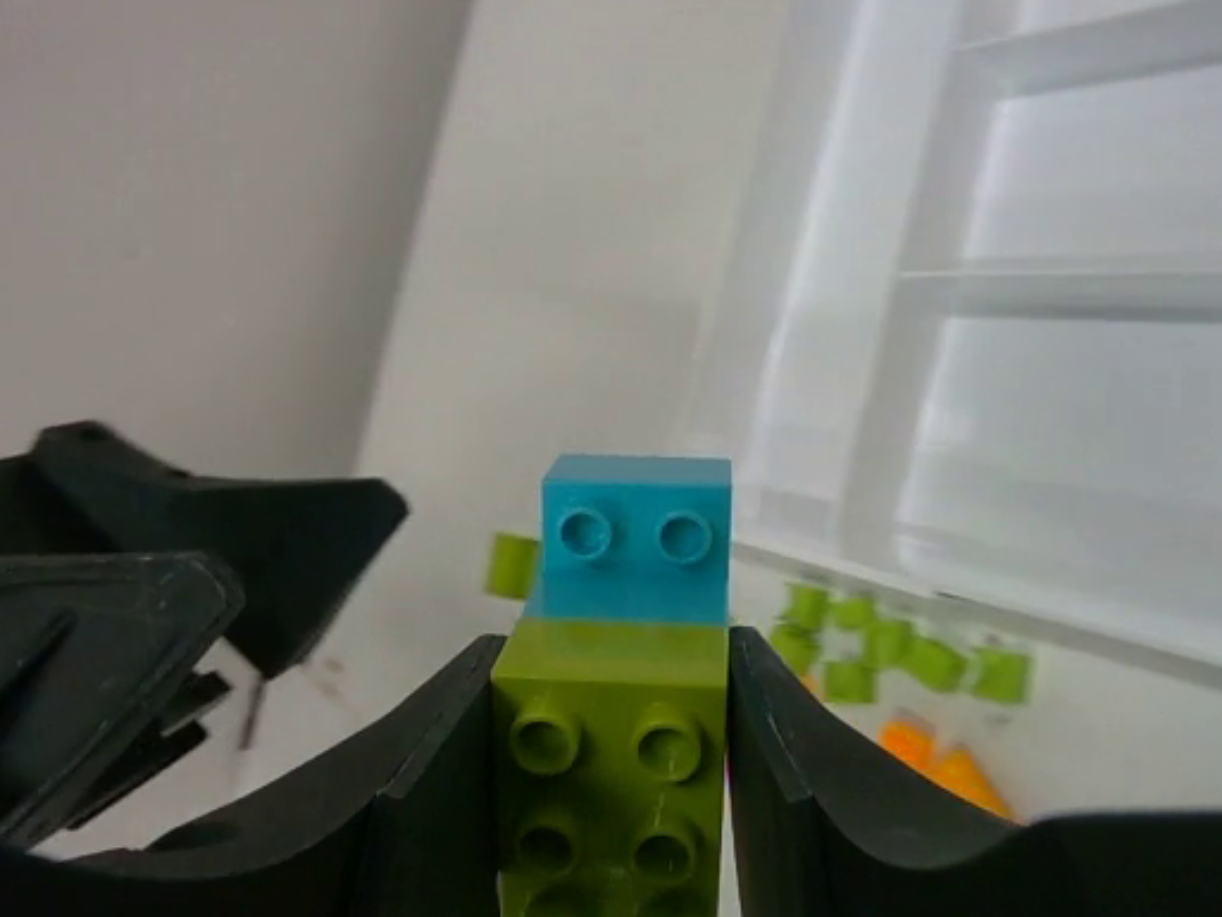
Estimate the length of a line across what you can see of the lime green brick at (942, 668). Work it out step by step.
Actual size ≈ 2.0 cm
Opposite edges: (908, 651), (962, 678)
Size in the image = sqrt((962 - 908)^2 + (678 - 651)^2) = 60 px
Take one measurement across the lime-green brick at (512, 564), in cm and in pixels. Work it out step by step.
Actual size ≈ 2.9 cm
Opposite edges: (507, 595), (517, 536)
Size in the image = sqrt((517 - 507)^2 + (595 - 536)^2) = 60 px
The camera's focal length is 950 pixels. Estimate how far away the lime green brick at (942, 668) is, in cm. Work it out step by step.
Distance from the camera = focal length * actual size / size in the image = 950 * 2.0 / 60 = 31.7 cm
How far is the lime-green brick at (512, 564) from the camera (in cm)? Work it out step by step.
Distance from the camera = focal length * actual size / size in the image = 950 * 2.9 / 60 = 45.9 cm
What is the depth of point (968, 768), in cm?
31.2
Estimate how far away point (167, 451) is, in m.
0.69
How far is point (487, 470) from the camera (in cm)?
57.1
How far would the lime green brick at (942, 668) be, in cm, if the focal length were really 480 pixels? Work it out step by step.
Distance from the camera = focal length * actual size / size in the image = 480 * 2.0 / 60 = 16.0 cm
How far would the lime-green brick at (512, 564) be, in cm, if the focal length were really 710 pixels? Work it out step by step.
Distance from the camera = focal length * actual size / size in the image = 710 * 2.9 / 60 = 34.3 cm
